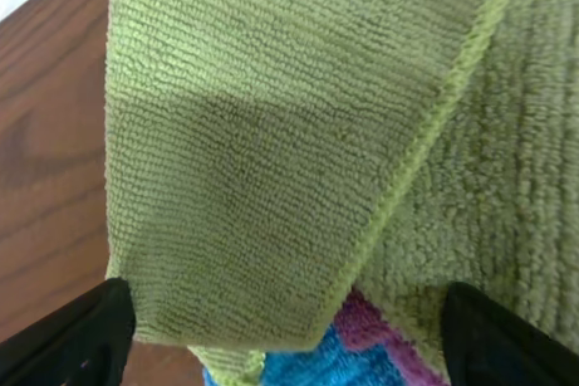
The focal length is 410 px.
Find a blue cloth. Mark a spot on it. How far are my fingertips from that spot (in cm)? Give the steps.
Where the fingertips would meet: at (283, 312), depth: about 9.5 cm
Blue cloth: at (325, 370), depth: about 11.6 cm
Ahead = object depth - fingertip depth = 11.6 - 9.5 = 2.1 cm
Right of the fingertips: about 1.2 cm
Down from the fingertips: about 2.4 cm
Total distance = sqrt(ahead^2 + right^2 + down^2) = sqrt(2.1^2 + 1.2^2 + 2.4^2) = 3.4 cm
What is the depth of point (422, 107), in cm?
8.6
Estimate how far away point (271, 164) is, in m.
0.090
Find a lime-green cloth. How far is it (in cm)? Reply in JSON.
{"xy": [397, 102], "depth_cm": 8.6}
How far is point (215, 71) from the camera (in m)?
0.090
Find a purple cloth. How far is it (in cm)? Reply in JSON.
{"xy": [364, 332], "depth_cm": 10.0}
